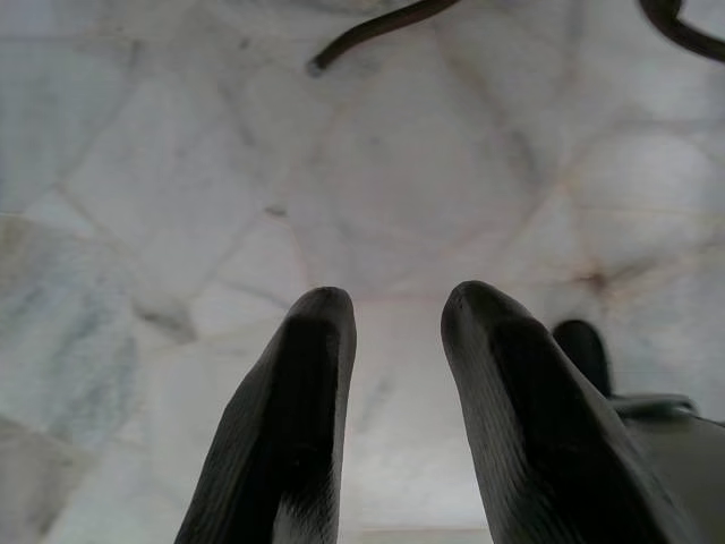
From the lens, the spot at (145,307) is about 756 millimeters away.
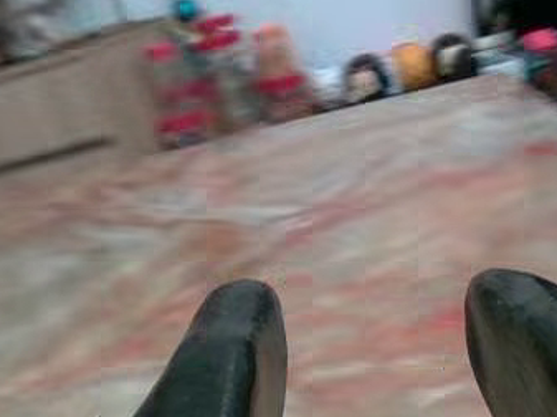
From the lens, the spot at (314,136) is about 844 millimeters away.
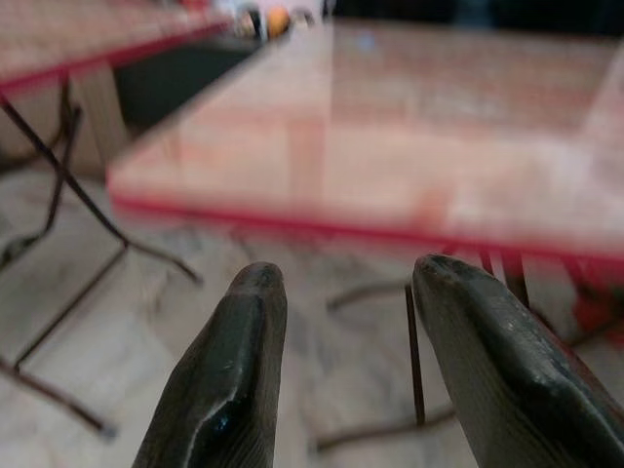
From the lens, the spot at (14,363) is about 893 millimeters away.
